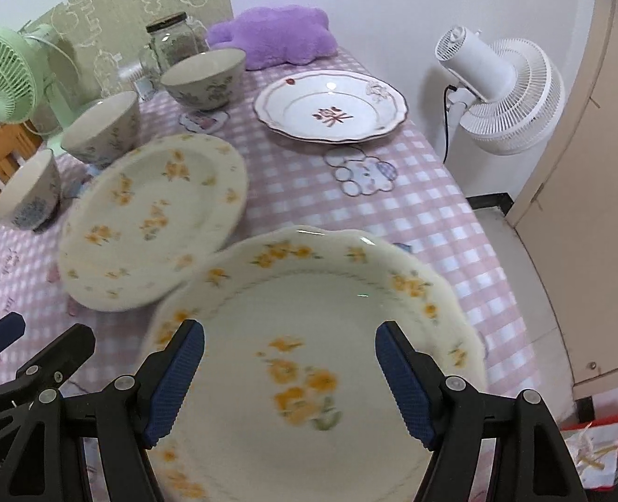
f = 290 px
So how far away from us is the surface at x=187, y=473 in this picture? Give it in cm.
Approx. 12.4cm
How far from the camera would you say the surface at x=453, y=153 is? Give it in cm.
Approx. 83.9cm
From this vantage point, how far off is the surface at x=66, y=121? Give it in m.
Approx. 0.371m
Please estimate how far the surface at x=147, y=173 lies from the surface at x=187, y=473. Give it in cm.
Approx. 28.9cm
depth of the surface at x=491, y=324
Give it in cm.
Approx. 18.7cm
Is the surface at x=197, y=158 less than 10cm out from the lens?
No
